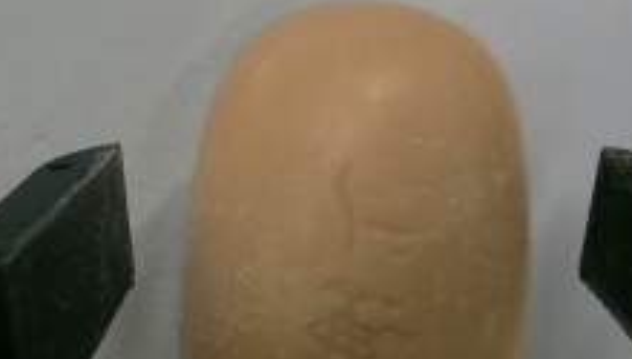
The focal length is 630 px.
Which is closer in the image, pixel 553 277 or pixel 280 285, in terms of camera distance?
pixel 280 285

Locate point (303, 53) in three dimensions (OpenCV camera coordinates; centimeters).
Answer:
(-0.2, -2.1, 10.2)

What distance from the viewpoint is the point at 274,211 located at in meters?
0.096

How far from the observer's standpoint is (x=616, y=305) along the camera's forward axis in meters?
0.096

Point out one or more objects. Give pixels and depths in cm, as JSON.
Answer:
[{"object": "soap bar", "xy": [357, 271], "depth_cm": 9.3}]

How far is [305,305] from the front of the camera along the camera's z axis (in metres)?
0.093

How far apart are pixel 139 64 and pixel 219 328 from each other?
0.188 feet

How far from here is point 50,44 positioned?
12.4 cm

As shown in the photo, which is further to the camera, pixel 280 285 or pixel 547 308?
pixel 547 308

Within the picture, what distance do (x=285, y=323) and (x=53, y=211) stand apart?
0.037 metres

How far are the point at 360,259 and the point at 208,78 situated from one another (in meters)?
0.053

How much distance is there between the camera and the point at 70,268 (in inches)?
3.22

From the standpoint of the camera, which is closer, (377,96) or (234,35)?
(377,96)

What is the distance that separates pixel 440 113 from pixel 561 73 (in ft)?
0.149

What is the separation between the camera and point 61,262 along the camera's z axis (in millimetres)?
79

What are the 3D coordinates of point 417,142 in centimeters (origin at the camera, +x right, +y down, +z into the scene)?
(1.6, -0.6, 9.6)

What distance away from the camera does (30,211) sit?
79 millimetres

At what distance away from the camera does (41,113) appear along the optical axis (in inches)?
4.82
